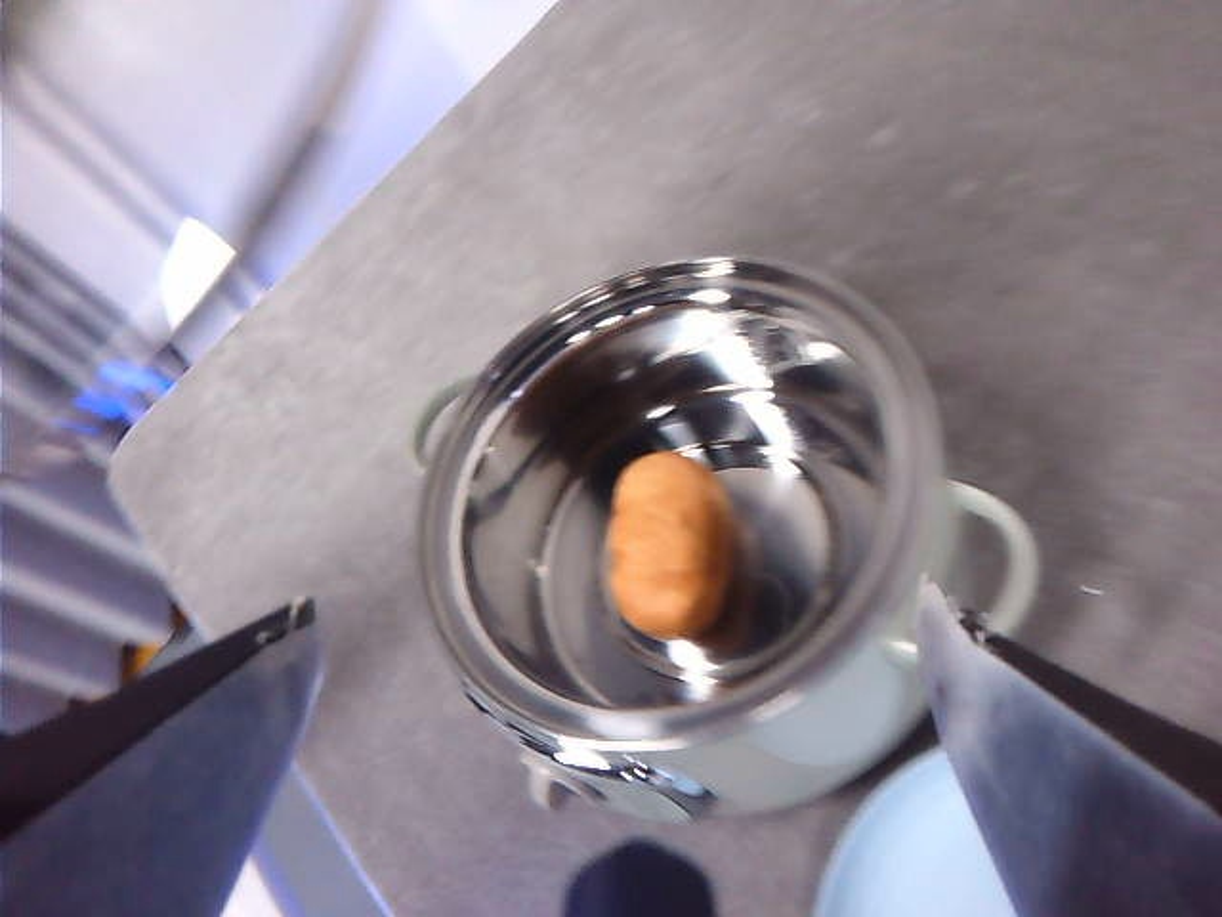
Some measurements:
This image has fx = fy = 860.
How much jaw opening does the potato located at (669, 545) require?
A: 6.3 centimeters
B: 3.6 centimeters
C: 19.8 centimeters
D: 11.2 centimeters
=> A
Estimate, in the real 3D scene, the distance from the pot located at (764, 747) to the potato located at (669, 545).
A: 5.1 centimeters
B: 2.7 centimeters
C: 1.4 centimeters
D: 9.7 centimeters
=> D
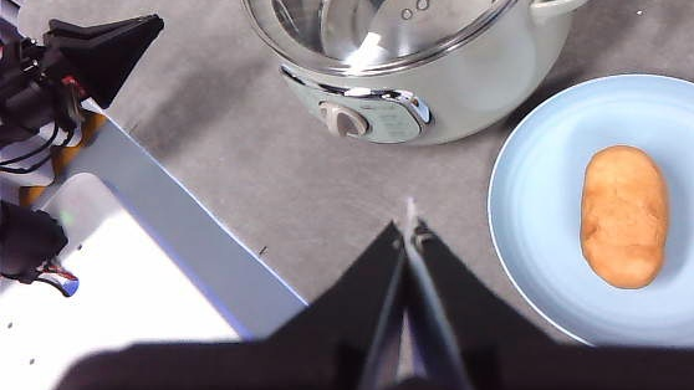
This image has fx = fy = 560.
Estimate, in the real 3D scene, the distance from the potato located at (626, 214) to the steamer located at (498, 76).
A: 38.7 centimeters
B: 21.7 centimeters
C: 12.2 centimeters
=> C
